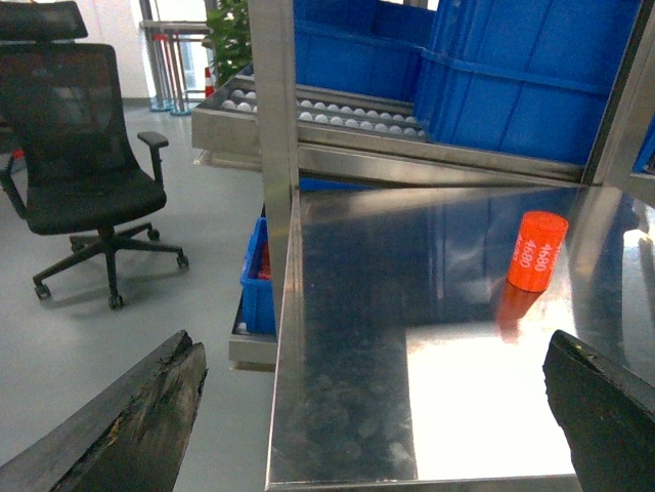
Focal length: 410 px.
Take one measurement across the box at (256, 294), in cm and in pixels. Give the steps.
Physical span ≈ 27.5 cm
Edges: (251, 236), (260, 332)
Span in pixels = √((260 − 251)² + (332 − 236)²) = 96 px
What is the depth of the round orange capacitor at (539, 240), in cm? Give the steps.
Physical span ≈ 9.2 cm
Edges: (524, 289), (548, 212)
Span in pixels = √((548 − 524)² + (289 − 212)²) = 81 px
Depth = focal length × physical span / span in pixels = 410 × 9.2 / 81 = 46.6 cm
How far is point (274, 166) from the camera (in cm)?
73.6
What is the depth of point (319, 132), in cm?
76.9
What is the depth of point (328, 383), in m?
0.365
